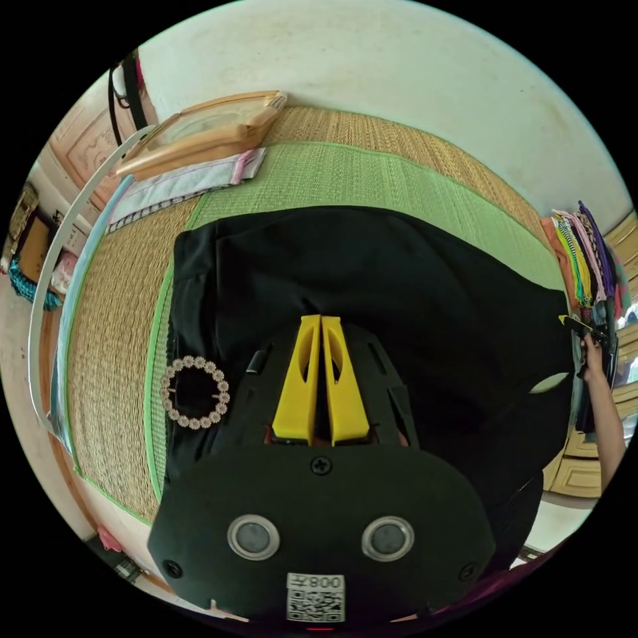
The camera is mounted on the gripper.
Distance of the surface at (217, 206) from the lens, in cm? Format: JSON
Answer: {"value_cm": 29.0}
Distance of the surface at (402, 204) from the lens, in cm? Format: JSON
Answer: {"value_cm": 32.9}
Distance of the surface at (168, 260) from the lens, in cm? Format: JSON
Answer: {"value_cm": 26.2}
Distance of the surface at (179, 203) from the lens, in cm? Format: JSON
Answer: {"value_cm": 28.7}
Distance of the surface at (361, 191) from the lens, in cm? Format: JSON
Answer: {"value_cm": 32.5}
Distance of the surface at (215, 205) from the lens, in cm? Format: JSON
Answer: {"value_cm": 29.0}
